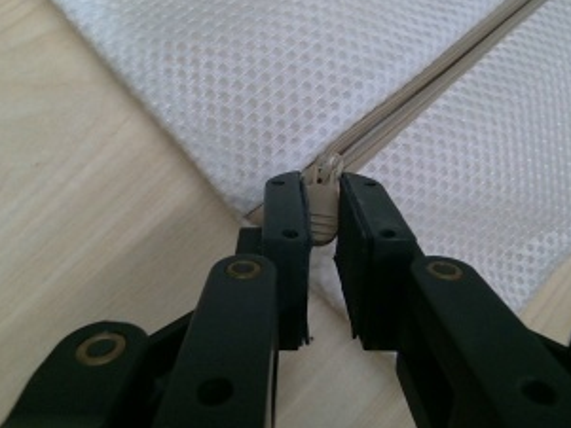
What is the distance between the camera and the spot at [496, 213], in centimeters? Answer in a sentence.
Along the camera's viewing axis, the spot at [496, 213] is 14.7 centimeters out.
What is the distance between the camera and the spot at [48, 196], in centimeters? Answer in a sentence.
In this image, the depth of the spot at [48, 196] is roughly 12.0 centimeters.
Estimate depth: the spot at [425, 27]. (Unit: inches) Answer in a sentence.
In camera coordinates, the spot at [425, 27] has a depth of 6.0 inches.
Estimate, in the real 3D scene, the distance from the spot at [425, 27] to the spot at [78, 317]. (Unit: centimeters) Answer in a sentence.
As the crow flies, the spot at [425, 27] to the spot at [78, 317] is 15.4 centimeters.
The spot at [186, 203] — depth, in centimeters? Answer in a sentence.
Along the camera's viewing axis, the spot at [186, 203] is 12.8 centimeters out.
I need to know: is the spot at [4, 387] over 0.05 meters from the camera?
Yep.
